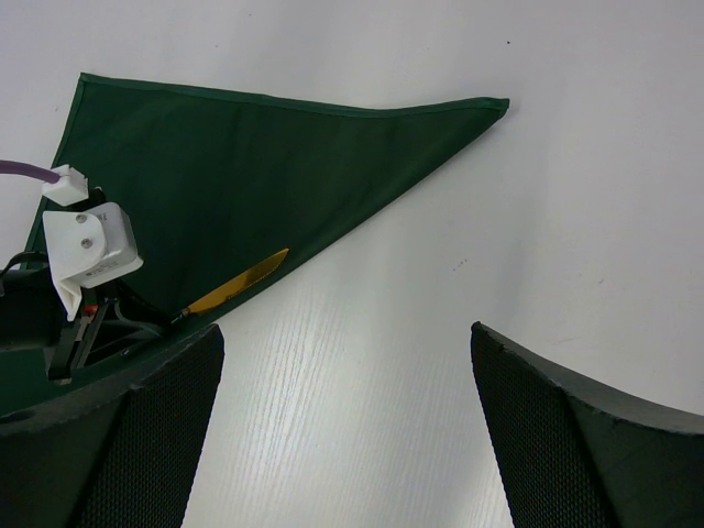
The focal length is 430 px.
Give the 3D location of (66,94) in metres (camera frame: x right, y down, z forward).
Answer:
(-0.334, -0.202, 0.501)

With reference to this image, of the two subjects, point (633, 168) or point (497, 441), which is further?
point (633, 168)

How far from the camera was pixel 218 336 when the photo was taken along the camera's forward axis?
139mm

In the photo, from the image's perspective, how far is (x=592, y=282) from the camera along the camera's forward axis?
33.2cm

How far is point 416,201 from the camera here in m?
0.377

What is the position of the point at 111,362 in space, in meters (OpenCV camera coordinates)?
(-0.235, 0.096, 0.421)

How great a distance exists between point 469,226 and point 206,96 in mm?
303

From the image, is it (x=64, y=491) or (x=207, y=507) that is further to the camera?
(x=207, y=507)

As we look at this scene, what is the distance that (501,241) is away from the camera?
1.161 feet

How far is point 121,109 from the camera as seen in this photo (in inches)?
18.72

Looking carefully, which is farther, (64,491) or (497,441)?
(497,441)

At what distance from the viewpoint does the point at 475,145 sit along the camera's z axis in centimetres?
37.1

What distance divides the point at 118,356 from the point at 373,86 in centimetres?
36.0

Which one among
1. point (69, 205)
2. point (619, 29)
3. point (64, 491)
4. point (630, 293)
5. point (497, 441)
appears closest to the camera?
point (64, 491)

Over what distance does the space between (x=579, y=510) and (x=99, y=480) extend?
0.088 metres

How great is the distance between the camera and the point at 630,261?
0.327 metres

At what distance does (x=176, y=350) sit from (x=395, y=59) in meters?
0.370

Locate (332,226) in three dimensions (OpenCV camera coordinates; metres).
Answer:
(-0.016, -0.035, 0.390)

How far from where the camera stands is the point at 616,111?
1.135 feet

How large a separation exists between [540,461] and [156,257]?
416 millimetres

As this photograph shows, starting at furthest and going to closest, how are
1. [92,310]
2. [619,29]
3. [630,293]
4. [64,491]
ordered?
[619,29]
[630,293]
[92,310]
[64,491]

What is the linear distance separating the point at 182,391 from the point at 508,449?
0.086 m

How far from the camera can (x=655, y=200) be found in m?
0.329
